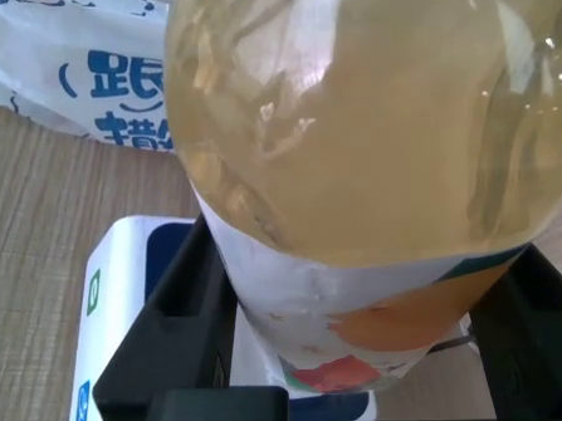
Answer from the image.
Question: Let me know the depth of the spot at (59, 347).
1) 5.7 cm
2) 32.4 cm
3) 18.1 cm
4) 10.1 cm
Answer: 3

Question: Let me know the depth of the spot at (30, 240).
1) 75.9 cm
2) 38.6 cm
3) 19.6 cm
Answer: 3

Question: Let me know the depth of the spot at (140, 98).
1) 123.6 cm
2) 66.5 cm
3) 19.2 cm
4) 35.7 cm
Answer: 3

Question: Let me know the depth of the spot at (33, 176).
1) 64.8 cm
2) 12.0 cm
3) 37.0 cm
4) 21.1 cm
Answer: 4

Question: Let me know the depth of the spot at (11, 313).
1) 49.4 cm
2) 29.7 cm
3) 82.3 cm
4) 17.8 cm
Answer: 4

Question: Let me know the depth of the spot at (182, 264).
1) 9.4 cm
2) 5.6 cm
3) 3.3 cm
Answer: 1

